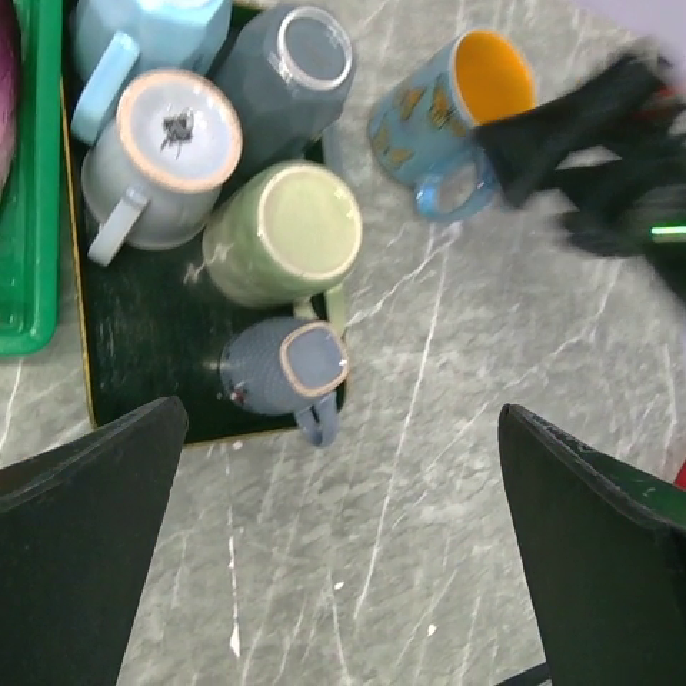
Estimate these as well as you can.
Which side of the image, right or left, is nearer to the white mug at x=157, y=165?
left
If the picture were rotated 90 degrees to the left, would the green mug at x=282, y=242 sit below or above the white mug at x=157, y=165?
above
Using a depth slice that isolates whichever of the butterfly mug at x=475, y=82 and the white mug at x=157, y=165 is nearer, would the slice contain the white mug at x=157, y=165?
yes
